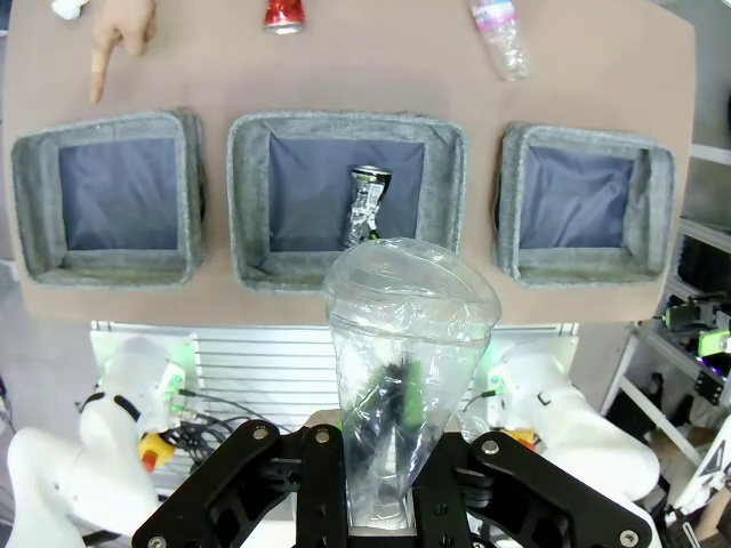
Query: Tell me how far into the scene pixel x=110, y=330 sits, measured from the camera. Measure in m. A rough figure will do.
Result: approx. 0.74 metres
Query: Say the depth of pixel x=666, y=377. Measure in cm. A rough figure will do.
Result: approx. 204 centimetres
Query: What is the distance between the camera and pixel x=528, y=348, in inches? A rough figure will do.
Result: approx. 33 inches
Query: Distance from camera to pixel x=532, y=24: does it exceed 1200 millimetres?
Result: no
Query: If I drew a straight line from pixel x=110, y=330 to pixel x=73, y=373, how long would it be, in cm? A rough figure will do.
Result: approx. 128 centimetres
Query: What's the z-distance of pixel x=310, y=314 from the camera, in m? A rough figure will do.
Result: approx. 0.62 metres
